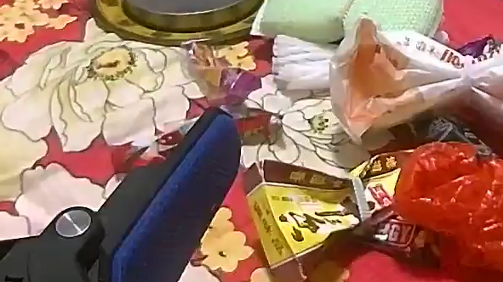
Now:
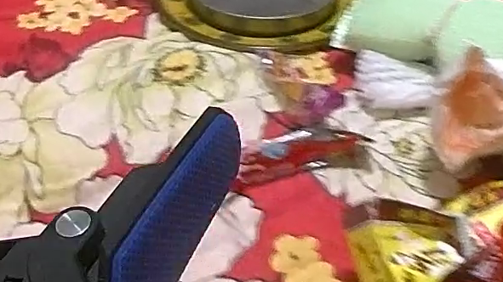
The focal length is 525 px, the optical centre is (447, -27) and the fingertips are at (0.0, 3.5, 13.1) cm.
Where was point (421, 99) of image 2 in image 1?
[334, 78]
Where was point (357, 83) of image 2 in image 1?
[273, 67]
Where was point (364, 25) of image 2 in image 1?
[278, 12]
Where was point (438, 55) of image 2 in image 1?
[345, 34]
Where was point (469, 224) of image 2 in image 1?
[366, 188]
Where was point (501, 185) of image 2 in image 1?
[406, 152]
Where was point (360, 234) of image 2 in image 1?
[255, 197]
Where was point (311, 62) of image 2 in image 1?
[235, 51]
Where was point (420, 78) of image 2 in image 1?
[330, 57]
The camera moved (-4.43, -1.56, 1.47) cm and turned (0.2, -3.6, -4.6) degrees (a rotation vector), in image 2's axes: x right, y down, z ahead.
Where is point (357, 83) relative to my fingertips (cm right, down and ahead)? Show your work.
In image 1: (273, 67)
Lens distortion: too large to triangulate
Estimated depth ≈ 34.3 cm
Right of the camera ≈ -6.1 cm
Down from the camera ≈ 7.4 cm
Offset = (right, down, depth) - fingertips = (-6.1, 7.4, 34.3) - (0.0, 3.5, 13.1) = (-6.1, 3.9, 21.2) cm
Between the fingers? no
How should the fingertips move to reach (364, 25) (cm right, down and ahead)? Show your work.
In image 1: (278, 12)
Lens distortion: too large to triangulate
Estimated depth ≈ 36.6 cm
Right of the camera = (x - centre x) × depth / focal length = (364 - 447) × 36.6 / 525 = -5.8 cm
Down from the camera = (y - centre y) × depth / focal length = (25 - (-27)) × 36.6 / 525 = 3.6 cm
Offset = (right, down, depth) - fingertips = (-5.8, 3.6, 36.6) - (0.0, 3.5, 13.1) = (-5.8, 0.1, 23.5) cm
Between the fingers? no
